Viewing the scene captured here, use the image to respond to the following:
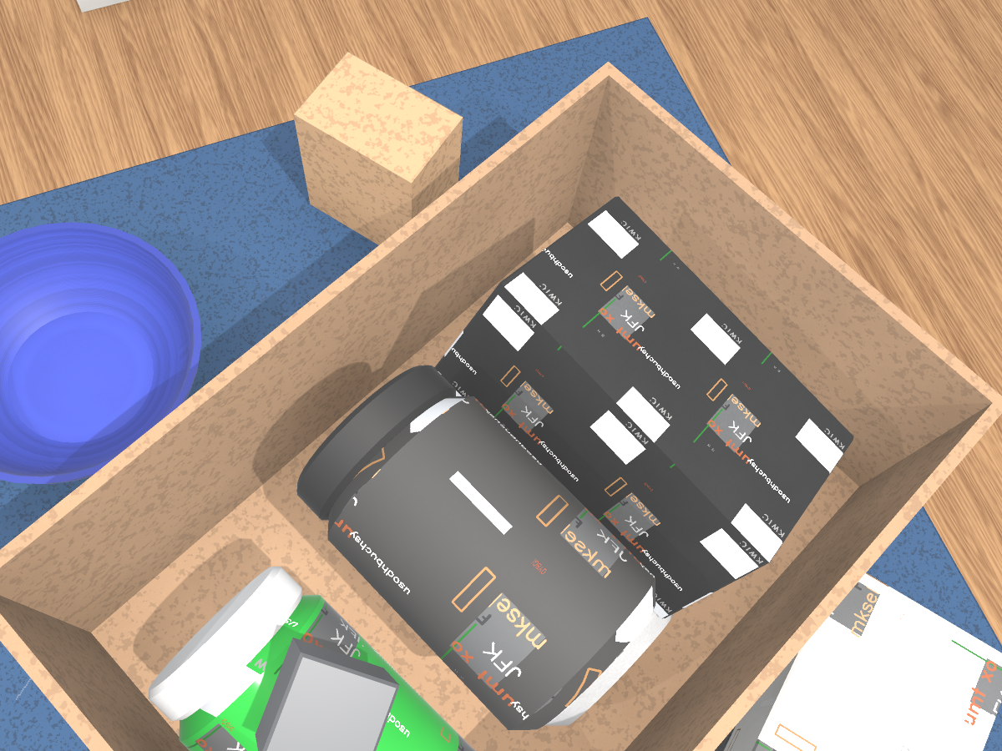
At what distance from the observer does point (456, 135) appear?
446mm

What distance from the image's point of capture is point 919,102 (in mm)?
1578

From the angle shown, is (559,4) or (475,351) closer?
(475,351)

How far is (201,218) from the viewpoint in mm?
497

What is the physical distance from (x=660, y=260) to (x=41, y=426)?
0.283 metres

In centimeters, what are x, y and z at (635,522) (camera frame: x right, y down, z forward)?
(4.7, 5.2, 35.3)

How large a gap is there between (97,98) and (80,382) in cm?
115.3

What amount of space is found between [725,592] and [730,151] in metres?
1.180

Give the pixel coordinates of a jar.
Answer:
(251, 660)

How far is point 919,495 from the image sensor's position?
13.65 inches

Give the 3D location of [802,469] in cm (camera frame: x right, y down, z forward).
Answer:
(10.6, 3.3, 35.1)

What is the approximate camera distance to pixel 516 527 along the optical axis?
30.7cm

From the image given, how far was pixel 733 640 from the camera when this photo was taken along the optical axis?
0.415 metres

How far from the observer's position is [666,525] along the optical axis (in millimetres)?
344

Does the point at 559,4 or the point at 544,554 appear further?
the point at 559,4

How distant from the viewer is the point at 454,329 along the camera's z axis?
1.585ft

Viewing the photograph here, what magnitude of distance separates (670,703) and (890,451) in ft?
0.468

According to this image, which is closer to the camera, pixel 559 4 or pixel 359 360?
pixel 359 360
